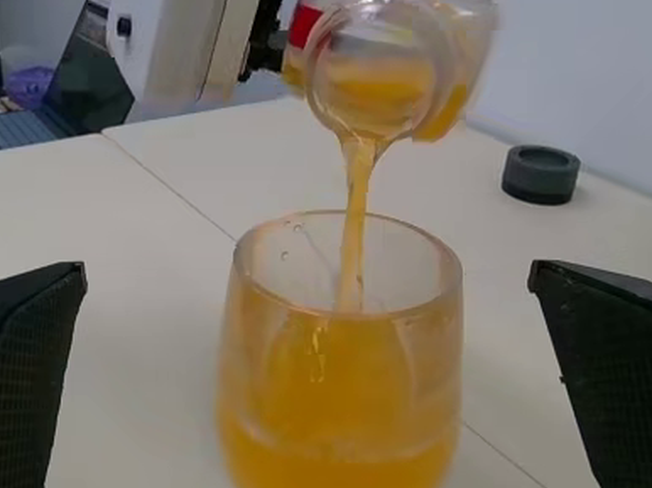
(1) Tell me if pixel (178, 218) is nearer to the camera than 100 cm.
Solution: Yes
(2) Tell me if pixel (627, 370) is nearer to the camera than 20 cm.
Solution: Yes
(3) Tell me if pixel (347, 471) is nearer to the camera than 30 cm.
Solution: Yes
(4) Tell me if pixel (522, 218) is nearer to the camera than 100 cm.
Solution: Yes
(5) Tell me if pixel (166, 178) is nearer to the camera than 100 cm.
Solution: Yes
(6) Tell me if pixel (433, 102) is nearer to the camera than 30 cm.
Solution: Yes
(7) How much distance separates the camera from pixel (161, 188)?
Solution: 59.5 cm
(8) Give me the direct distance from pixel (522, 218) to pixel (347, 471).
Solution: 44.3 cm
